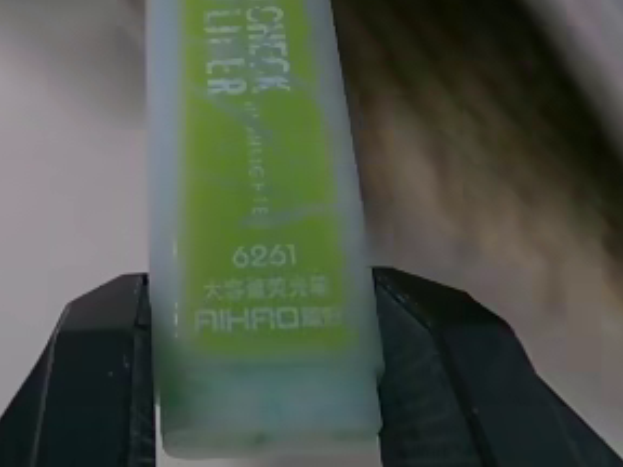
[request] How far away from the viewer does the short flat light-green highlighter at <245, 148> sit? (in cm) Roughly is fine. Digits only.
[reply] 9
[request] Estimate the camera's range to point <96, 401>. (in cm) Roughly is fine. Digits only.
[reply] 7
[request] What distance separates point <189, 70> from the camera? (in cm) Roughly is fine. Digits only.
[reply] 10
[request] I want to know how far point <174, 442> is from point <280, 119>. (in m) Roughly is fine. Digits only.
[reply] 0.04
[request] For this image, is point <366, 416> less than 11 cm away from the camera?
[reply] yes
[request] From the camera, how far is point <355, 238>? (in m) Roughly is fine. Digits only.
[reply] 0.09
